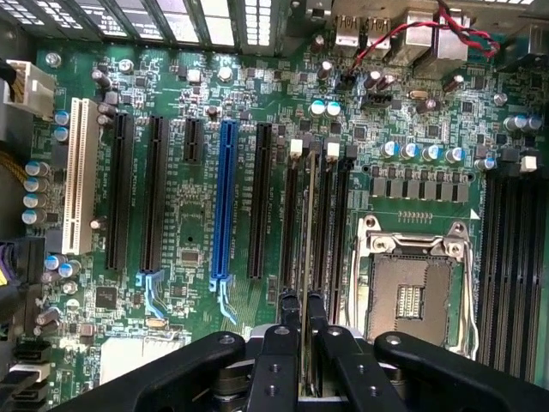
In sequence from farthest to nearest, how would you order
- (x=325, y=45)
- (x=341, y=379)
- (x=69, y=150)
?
(x=325, y=45), (x=69, y=150), (x=341, y=379)

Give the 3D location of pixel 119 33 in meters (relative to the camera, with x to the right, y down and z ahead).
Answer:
(-0.086, -0.099, 0.187)

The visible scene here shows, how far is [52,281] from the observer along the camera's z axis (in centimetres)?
18.7

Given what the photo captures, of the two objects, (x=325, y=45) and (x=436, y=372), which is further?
(x=325, y=45)

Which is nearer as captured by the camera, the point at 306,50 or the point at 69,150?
the point at 69,150

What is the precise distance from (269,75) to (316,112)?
0.04 m

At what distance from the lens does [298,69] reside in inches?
7.95

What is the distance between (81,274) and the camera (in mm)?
197

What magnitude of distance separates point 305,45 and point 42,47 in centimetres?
15.4

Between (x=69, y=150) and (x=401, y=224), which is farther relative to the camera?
(x=401, y=224)

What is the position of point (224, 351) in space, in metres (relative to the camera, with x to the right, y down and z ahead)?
(-0.014, 0.041, 0.097)

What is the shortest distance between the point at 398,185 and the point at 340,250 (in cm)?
5.1

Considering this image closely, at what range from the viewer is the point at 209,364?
0.09 metres

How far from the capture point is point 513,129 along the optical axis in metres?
0.20

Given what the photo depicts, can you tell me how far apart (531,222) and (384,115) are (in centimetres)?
11.3

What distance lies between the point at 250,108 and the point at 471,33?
13.0 cm

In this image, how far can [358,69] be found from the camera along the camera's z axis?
0.20m

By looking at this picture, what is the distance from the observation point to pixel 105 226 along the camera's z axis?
19.2cm

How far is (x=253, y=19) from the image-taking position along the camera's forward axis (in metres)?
0.16

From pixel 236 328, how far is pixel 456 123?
0.18m

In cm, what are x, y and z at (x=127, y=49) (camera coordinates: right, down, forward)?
(-8.6, -9.5, 19.7)

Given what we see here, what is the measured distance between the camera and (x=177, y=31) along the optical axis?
0.18 metres

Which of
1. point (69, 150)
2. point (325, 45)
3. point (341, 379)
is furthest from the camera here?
point (325, 45)
